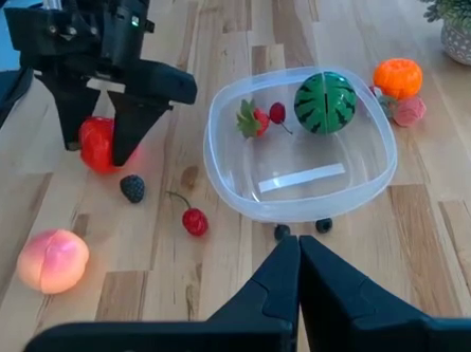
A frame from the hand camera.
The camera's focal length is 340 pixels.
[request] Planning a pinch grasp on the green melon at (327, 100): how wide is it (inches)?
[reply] 2.4 inches
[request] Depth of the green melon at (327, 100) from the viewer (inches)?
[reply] 13.1 inches
